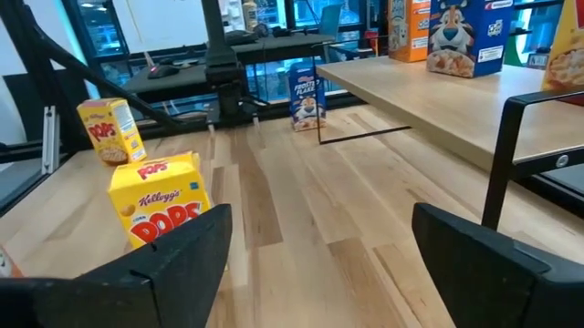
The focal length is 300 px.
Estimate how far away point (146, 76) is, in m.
1.184
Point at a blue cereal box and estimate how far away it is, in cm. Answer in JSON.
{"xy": [469, 22], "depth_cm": 30.3}
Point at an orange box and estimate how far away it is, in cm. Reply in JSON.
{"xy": [400, 32], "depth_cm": 44.6}
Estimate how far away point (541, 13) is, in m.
2.850
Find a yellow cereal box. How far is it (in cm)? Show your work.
Location: (159, 197)
Edge pixels: (117, 211), (200, 175)
Apparent size = sqrt((200 - 117)^2 + (211 - 175)^2) = 90 px
Physical size: about 7.3 cm
Distance from the camera = focal length * physical size / apparent size = 300 * 7.3 / 90 = 24.3 cm
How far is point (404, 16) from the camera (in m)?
0.427
